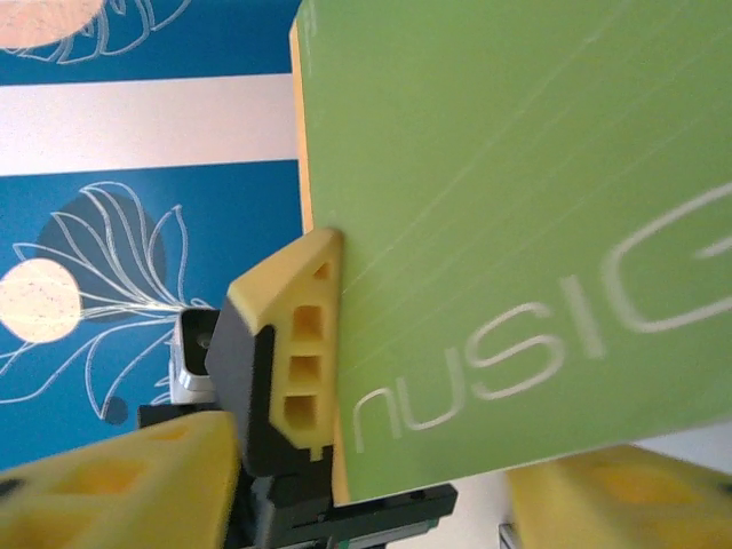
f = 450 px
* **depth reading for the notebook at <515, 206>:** 3 in
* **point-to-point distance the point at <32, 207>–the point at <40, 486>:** 24 in
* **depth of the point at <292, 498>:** 5 in
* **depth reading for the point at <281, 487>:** 4 in
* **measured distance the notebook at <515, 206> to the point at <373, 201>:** 2 in
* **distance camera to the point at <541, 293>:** 3 in
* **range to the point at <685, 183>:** 2 in
